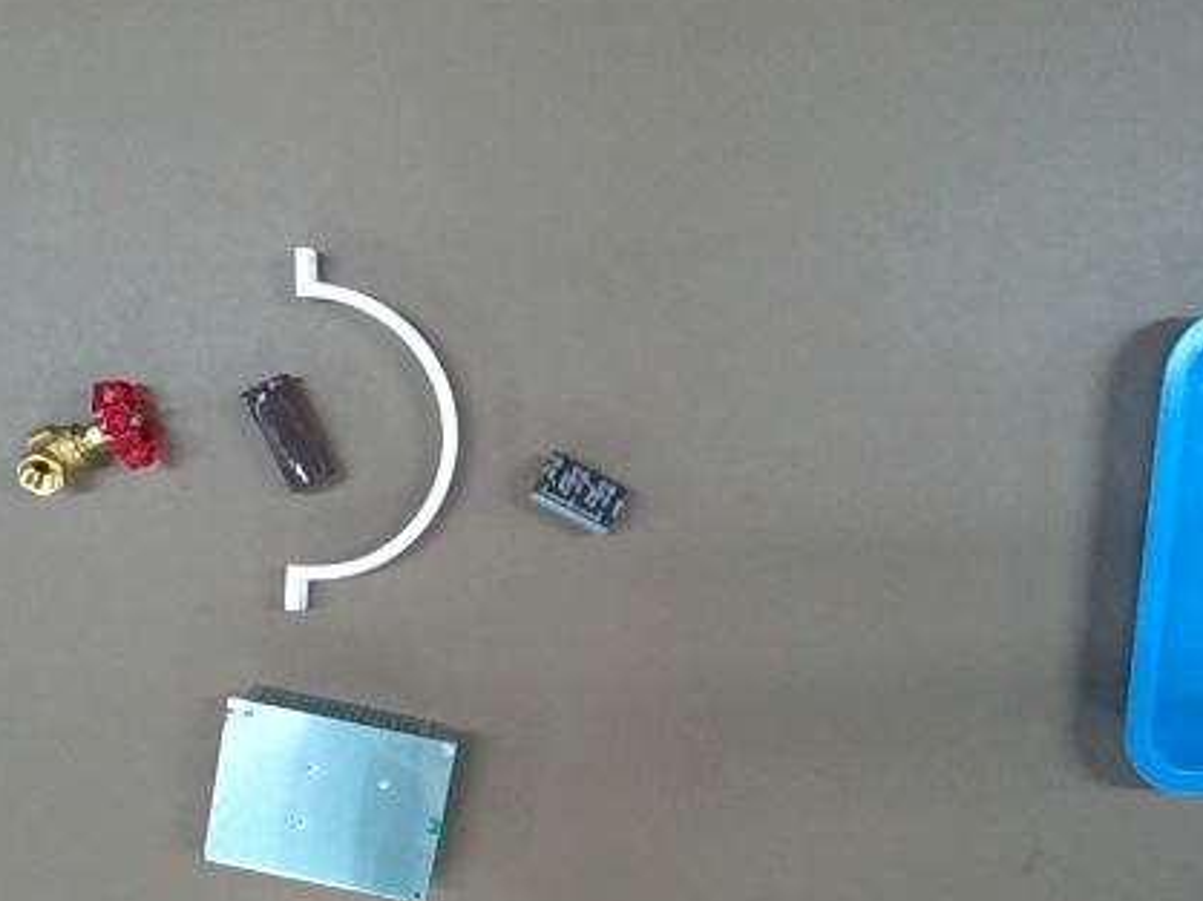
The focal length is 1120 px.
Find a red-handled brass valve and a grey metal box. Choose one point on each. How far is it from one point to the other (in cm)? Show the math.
Red-handled brass valve: pixel (122, 433), depth ≈ 59.2 cm
Grey metal box: pixel (335, 787), depth ≈ 62.5 cm
Gap across the image ≈ 22.3 cm
Depth gap = 62.5 − 59.2 = 3.3 cm
Straight-line distance = √(gap across the image² + depth gap²) = √(22.3² + 3.3²) = 22.5 cm
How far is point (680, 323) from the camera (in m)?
0.613
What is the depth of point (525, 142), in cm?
60.1
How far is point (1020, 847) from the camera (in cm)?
65.0
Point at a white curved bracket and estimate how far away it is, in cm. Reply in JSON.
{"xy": [309, 289], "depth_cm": 60.3}
